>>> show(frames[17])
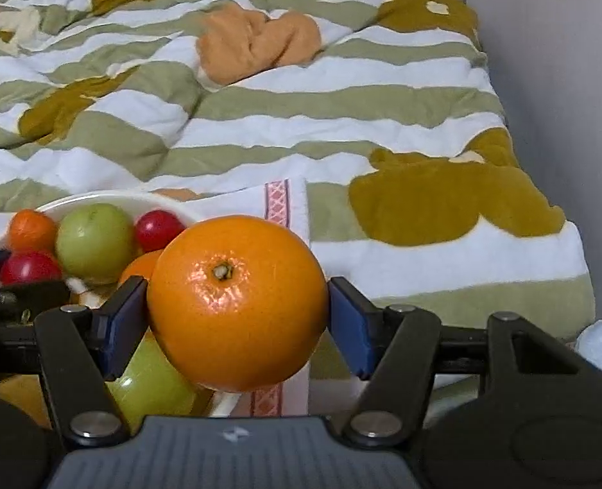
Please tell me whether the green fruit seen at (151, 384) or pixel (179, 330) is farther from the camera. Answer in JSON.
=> {"answer": "green fruit seen at (151, 384)"}
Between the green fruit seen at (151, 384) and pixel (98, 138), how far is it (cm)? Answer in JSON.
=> {"answer_cm": 48.0}
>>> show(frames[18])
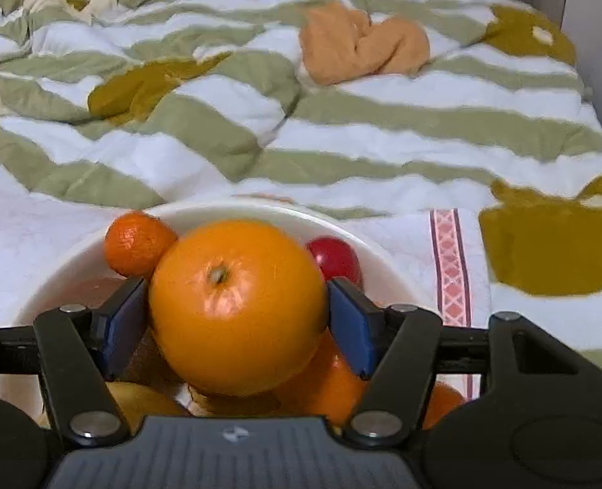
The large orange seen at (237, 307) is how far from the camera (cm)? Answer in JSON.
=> {"answer_cm": 12.0}
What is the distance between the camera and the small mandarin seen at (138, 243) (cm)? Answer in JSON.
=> {"answer_cm": 20.5}
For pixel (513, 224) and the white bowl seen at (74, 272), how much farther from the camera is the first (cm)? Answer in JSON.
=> {"answer_cm": 20.7}
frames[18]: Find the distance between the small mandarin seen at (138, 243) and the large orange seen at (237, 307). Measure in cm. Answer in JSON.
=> {"answer_cm": 10.4}
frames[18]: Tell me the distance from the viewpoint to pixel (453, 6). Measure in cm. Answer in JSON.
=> {"answer_cm": 81.6}
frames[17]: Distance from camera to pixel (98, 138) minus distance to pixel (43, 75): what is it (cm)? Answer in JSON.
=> {"answer_cm": -15.4}
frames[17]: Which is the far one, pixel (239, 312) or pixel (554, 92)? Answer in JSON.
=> {"answer": "pixel (554, 92)"}
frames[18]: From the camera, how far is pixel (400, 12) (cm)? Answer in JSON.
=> {"answer_cm": 79.5}
